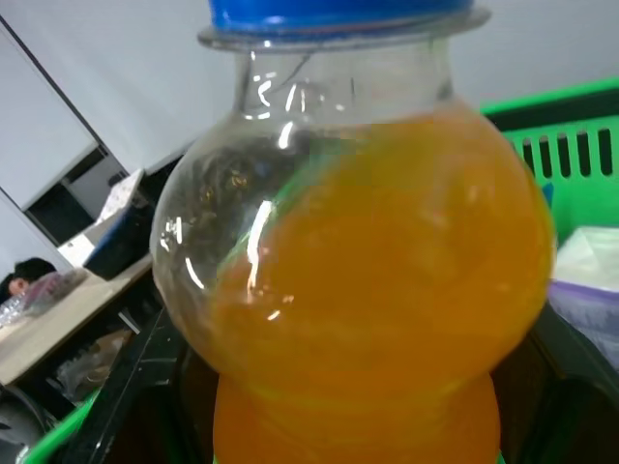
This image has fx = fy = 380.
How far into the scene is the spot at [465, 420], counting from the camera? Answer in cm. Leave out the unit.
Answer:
6.9
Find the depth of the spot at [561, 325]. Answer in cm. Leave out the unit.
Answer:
6.7
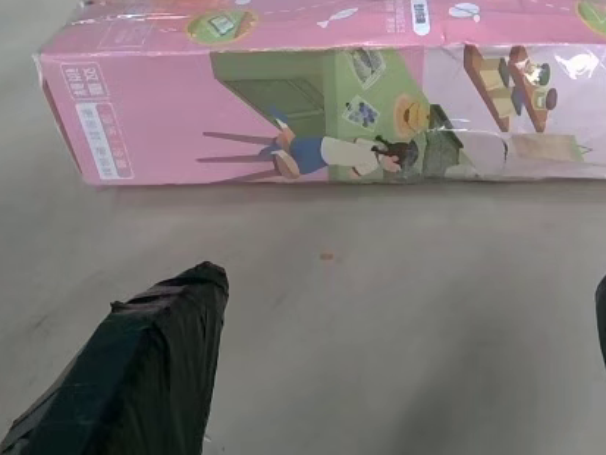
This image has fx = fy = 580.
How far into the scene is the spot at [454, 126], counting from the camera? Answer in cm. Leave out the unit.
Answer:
18.7
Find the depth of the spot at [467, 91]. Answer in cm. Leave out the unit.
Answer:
18.2
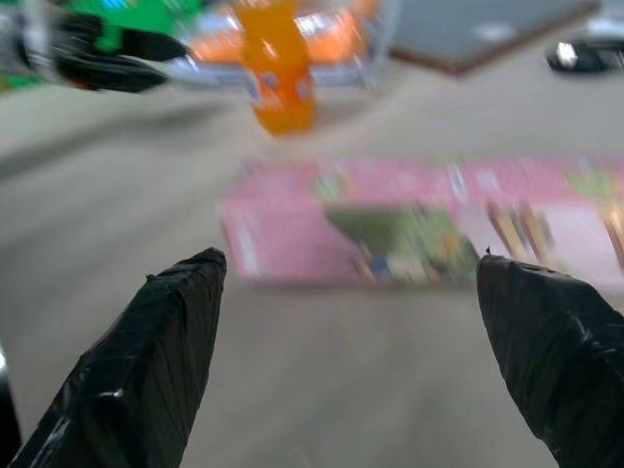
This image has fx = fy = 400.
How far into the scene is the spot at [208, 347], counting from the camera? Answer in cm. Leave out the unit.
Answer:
8.7
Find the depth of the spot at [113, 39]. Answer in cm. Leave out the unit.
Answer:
36.3
